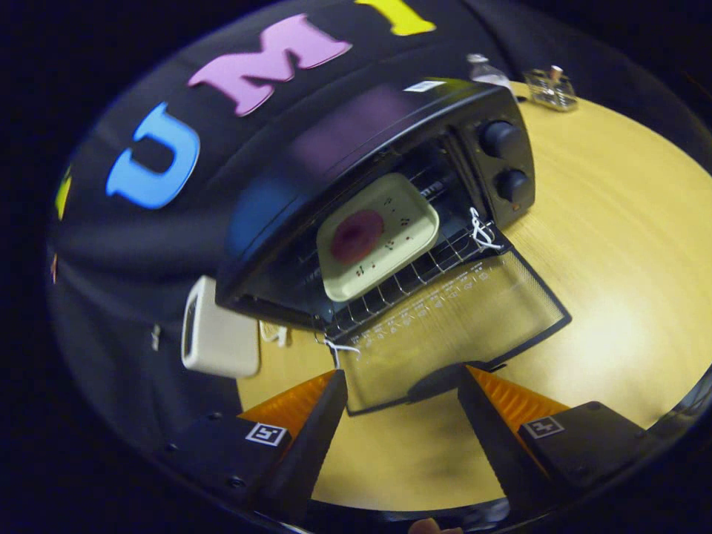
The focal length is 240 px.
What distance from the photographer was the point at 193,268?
29.49 inches

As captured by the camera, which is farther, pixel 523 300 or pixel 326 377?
pixel 523 300

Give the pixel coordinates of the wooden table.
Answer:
(627, 245)

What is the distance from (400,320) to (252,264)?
0.628 feet

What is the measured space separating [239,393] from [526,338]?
1.925 ft

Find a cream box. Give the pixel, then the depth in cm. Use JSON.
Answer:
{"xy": [218, 340], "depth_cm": 37.4}

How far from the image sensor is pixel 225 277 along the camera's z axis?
0.205 metres

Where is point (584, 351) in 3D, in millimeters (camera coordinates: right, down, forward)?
(217, 94, 143)

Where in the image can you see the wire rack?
(427,271)

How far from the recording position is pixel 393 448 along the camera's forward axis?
0.214m

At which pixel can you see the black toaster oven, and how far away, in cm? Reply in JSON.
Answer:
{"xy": [360, 148], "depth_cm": 15.0}

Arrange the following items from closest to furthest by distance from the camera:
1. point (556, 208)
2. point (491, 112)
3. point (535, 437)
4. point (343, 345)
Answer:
point (535, 437), point (491, 112), point (556, 208), point (343, 345)

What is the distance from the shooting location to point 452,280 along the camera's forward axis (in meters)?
0.270

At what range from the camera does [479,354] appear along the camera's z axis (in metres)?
0.214

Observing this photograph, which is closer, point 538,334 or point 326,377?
point 326,377

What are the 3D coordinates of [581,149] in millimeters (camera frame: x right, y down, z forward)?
(341, -229, 211)

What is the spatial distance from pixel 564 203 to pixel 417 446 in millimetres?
391

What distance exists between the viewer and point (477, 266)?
259mm

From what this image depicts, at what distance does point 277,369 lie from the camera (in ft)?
1.285

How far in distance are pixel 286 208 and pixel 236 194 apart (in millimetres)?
589

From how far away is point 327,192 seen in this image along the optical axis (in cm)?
15.5

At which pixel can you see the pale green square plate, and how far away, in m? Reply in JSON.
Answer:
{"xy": [377, 236], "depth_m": 0.261}
